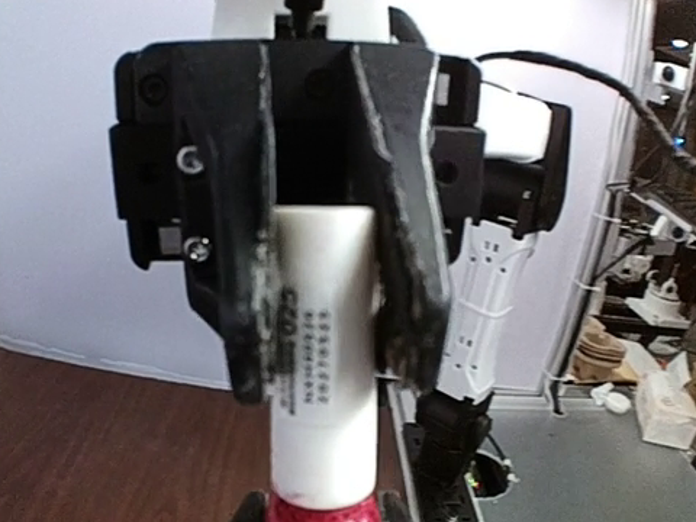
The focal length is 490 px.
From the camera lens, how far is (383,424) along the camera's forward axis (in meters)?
0.692

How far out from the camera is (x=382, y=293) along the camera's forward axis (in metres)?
0.065

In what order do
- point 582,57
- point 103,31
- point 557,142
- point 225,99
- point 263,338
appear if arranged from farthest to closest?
1. point 582,57
2. point 103,31
3. point 557,142
4. point 225,99
5. point 263,338

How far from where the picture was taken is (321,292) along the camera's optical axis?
2.40 inches

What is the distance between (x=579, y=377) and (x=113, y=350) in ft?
2.787

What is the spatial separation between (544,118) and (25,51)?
2.366 feet

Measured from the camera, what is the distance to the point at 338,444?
2.52 inches

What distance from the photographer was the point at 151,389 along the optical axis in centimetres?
67.5

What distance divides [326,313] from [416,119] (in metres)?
0.040

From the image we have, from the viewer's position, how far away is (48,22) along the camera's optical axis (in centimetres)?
57.9

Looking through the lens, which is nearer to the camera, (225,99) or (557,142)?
(225,99)

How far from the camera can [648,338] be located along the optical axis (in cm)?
118.6

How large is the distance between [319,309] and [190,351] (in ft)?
2.426

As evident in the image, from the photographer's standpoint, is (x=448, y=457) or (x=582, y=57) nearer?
(x=448, y=457)

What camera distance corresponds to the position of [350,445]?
0.065 metres

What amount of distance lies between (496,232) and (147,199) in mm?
393

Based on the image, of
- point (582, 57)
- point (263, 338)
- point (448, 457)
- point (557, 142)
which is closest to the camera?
point (263, 338)

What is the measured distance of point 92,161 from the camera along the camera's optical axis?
0.648m

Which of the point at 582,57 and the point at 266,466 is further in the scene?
the point at 582,57

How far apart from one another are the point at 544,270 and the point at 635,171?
21.5cm

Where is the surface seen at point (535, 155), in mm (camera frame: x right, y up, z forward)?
(165, 91, 401)

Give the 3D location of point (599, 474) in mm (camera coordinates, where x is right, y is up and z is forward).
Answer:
(372, -310, 607)

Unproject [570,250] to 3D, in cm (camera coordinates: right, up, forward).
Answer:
(35.9, 1.7, 73.4)
